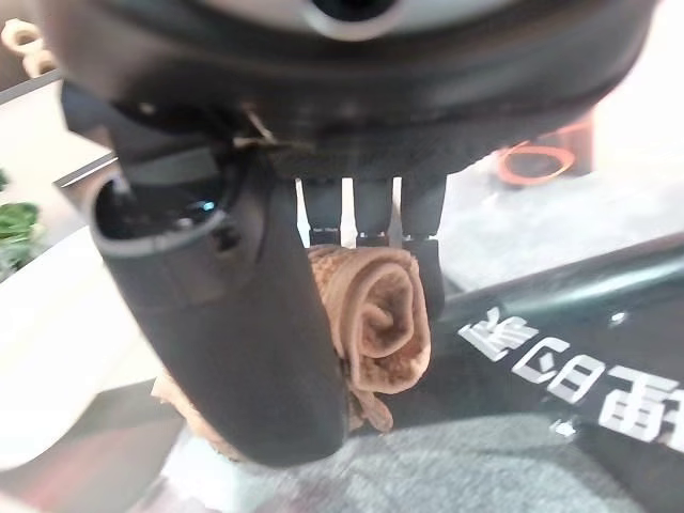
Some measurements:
[request] Is the surface at (321, 423) less than 50 mm out from the lens?
a. No
b. Yes
[reply] a
[request] How much is the distance from the surface at (413, 361) to the surface at (68, 58)?
a. 191 mm
b. 97 mm
c. 268 mm
d. 136 mm
[reply] b
[request] Tell me how far it is between the surface at (448, 446) and the surface at (654, 270).
a. 270 mm
b. 130 mm
c. 63 mm
[reply] b
[request] Let me know the depth of the surface at (413, 361).
a. 95 mm
b. 194 mm
[reply] a
[request] Compute the depth of the surface at (298, 415) in camera coordinates.
a. 68 mm
b. 42 mm
[reply] a
[request] How far is the surface at (654, 460) from me, looking through this camera?
a. 189 mm
b. 105 mm
[reply] b
